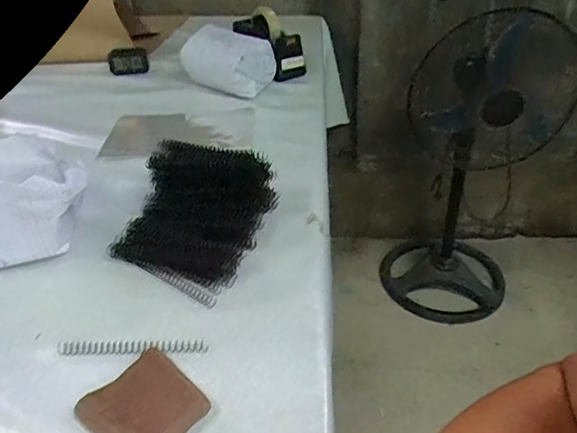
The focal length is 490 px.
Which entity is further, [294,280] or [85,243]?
[85,243]

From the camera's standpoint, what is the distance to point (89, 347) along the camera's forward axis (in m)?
0.499

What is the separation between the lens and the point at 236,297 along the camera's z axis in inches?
21.71

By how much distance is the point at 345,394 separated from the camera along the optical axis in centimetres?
146.3

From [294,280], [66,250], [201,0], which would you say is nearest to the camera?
[294,280]

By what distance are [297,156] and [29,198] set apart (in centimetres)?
42.8

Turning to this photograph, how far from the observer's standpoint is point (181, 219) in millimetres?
620

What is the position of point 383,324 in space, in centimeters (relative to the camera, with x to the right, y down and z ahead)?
(31.5, 35.8, 163.1)

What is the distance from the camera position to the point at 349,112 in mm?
1798

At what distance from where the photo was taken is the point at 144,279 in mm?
579

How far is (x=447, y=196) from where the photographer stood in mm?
1755

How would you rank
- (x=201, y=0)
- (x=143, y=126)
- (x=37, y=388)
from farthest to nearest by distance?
(x=201, y=0) → (x=143, y=126) → (x=37, y=388)

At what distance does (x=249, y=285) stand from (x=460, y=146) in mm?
1084

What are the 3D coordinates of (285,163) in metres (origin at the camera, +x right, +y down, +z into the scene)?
(-0.005, -0.088, 0.819)

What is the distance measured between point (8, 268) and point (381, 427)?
45.53 inches

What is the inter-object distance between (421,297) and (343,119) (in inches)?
28.19

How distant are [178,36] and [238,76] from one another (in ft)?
1.847

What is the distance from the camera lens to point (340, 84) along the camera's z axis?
5.763 feet

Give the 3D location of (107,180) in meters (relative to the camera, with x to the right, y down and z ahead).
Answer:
(-0.284, -0.057, 0.769)

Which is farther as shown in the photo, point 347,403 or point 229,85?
point 347,403

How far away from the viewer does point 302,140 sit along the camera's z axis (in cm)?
88.6

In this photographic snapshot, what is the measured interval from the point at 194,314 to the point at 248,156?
9.58 inches

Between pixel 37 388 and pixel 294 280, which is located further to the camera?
pixel 294 280
